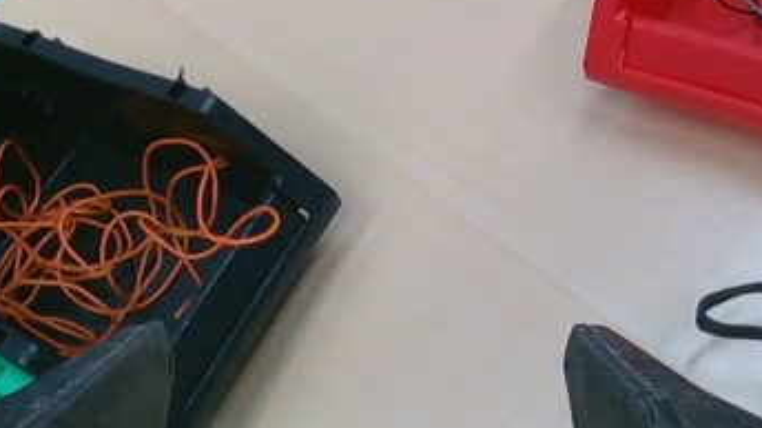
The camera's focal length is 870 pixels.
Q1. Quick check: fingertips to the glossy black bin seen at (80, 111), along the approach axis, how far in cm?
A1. About 22.4 cm along the axis.

